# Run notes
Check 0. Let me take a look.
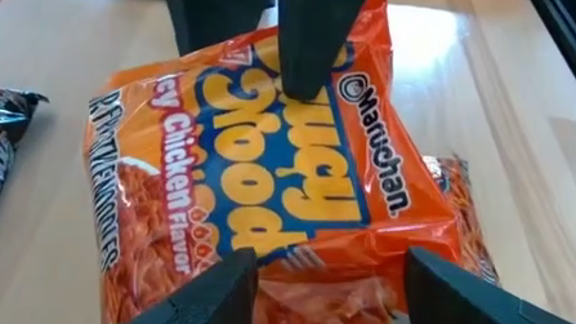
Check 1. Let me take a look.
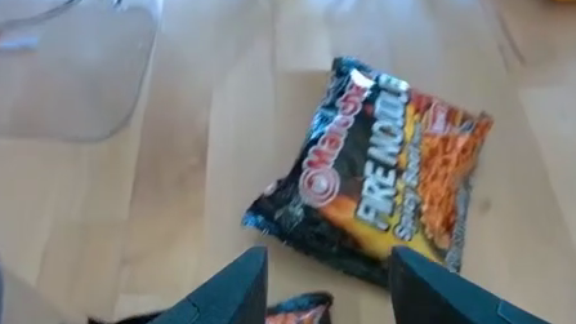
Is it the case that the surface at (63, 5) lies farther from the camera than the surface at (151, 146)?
yes

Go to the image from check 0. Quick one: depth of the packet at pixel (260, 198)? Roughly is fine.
roughly 12 cm

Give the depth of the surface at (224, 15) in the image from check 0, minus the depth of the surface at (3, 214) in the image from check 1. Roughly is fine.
-8 cm

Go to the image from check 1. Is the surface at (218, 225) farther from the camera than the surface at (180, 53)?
no

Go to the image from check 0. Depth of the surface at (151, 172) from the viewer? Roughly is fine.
roughly 12 cm

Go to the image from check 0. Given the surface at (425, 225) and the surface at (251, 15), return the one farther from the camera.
the surface at (251, 15)

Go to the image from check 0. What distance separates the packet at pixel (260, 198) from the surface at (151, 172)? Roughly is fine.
roughly 4 cm

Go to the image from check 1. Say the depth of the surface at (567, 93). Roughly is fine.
roughly 33 cm

